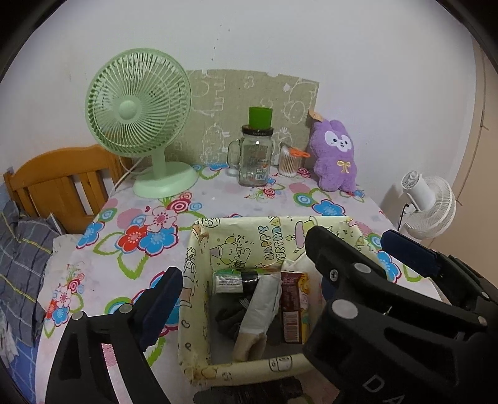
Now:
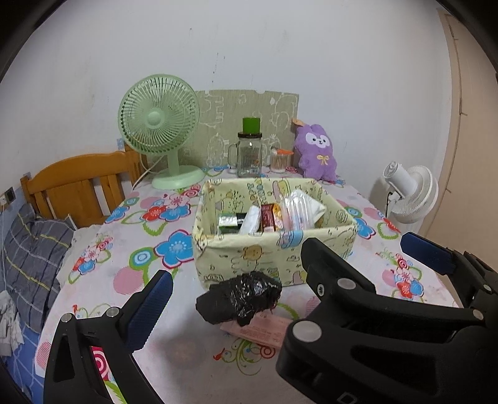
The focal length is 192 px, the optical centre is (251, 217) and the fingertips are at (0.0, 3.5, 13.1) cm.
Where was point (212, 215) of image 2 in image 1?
[205, 269]
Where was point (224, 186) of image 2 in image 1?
[224, 229]
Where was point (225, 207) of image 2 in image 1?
[224, 254]
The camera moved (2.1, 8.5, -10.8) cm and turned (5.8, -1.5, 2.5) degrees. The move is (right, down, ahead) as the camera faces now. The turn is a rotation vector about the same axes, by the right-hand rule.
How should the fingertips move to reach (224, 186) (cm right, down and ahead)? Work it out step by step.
Match in image 1: (224, 229)
Lens distortion: small
Without the rotation = (224, 229) rotated by (-5.8, 1.5, -2.5) degrees = (230, 250)
Parallax in y = 250 − 186 = 64 px
Pixels from centre = 250 − 217 = 33 px
Depth = (focal length × move down − pixels from centre × move ahead) ÷ parallax = (192 × 8.5 − 33 × (-10.8)) ÷ 64 = (1632 − (-356.4)) ÷ 64 = 1988.4 ÷ 64 = 31.1 cm
Right of the camera = (x − centre x) × depth ÷ focal length = (224 − 251) × 31.1 ÷ 192 = -4.4 cm
Down from the camera = (y − centre y) × depth ÷ focal length = (186 − 217) × 31.1 ÷ 192 = -5.0 cm
Offset = (right, down, depth) − fingertips = (-4.4, -5.0, 31.1) − (0.0, 3.5, 13.1) = (-4.4, -8.5, 18.0) cm
Would closing now pinch that exact spot? no
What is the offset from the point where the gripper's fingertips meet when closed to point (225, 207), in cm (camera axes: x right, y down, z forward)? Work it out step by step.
Match in image 1: (224, 254)
Lens distortion: small
Without the rotation = (224, 254) rotated by (-5.8, 1.5, -2.5) degrees = (231, 276)
Parallax in y = 276 − 207 = 69 px
Pixels from centre = 276 − 217 = 59 px
Depth = (focal length × move down − pixels from centre × move ahead) ÷ parallax = (192 × 8.5 − 59 × (-10.8)) ÷ 69 = (1632 − (-637.2)) ÷ 69 = 2269.2 ÷ 69 = 32.9 cm
Right of the camera = (x − centre x) × depth ÷ focal length = (225 − 251) × 32.9 ÷ 192 = -4.5 cm
Down from the camera = (y − centre y) × depth ÷ focal length = (207 − 217) × 32.9 ÷ 192 = -1.7 cm
Offset = (right, down, depth) − fingertips = (-4.5, -1.7, 32.9) − (0.0, 3.5, 13.1) = (-4.5, -5.2, 19.8) cm
Would closing now pinch that exact spot? no
